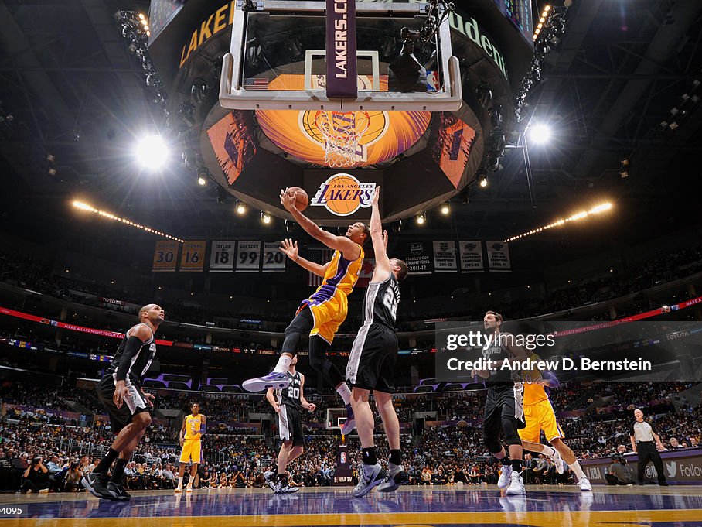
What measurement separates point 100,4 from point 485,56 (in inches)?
475

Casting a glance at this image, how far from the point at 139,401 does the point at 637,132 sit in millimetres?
20051

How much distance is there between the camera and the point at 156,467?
52.8 ft

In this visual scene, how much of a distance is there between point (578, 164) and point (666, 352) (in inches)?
503

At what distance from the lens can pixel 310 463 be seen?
2222cm

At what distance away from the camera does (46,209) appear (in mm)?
28247

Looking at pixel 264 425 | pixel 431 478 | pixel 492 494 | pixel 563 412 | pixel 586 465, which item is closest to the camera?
pixel 492 494

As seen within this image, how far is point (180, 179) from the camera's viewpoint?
23.1m

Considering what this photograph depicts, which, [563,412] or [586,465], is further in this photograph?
[563,412]

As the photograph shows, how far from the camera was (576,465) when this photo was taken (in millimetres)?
6848

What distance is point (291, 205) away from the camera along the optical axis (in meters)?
4.66

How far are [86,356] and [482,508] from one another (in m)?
31.3

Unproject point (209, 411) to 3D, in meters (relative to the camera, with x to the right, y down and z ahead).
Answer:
(-9.25, 9.69, 31.59)

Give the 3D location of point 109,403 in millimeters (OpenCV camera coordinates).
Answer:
(-2594, 1503, 5187)

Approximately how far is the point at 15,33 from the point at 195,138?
11.1 metres

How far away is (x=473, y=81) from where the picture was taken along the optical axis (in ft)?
29.7

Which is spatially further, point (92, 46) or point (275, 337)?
point (275, 337)

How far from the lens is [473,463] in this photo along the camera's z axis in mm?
20970

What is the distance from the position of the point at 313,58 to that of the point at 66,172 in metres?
21.2

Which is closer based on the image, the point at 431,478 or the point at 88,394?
the point at 431,478

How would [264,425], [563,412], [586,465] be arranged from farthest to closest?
[264,425], [563,412], [586,465]

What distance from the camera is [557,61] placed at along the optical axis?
15.8 metres

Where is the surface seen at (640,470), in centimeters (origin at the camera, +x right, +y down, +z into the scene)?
(613, 439, 1006)
